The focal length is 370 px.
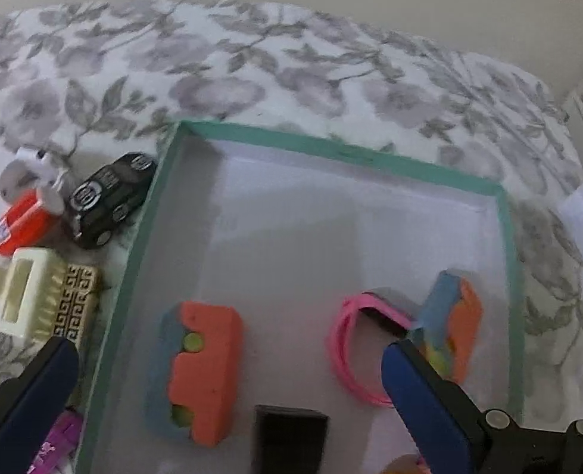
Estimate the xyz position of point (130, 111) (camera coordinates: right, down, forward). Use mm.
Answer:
(-120, -97, 248)

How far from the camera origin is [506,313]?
208 millimetres

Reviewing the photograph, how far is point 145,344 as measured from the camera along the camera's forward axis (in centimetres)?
18.1

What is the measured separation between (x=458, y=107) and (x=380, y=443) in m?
0.288

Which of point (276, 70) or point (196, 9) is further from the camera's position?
point (196, 9)

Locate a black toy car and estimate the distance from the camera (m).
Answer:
(111,200), 0.193 m

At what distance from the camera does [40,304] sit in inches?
6.21

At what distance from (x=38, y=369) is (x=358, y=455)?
0.166m

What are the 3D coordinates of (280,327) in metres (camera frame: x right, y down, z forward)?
(-0.005, 0.050, 0.198)

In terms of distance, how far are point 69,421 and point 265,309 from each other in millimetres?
125

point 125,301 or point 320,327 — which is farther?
point 320,327

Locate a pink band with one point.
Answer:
(358, 349)

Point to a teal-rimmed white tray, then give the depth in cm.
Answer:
(340, 158), 23.3 cm

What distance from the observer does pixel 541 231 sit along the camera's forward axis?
264 mm

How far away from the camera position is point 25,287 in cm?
16.2

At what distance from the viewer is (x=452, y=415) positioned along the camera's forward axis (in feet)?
0.240

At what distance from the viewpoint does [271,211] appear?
0.226 m

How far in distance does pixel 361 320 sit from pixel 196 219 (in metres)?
0.115

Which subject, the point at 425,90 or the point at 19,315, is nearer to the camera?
the point at 19,315

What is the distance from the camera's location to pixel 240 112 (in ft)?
0.853

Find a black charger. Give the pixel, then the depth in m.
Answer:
(287, 462), 0.133 m
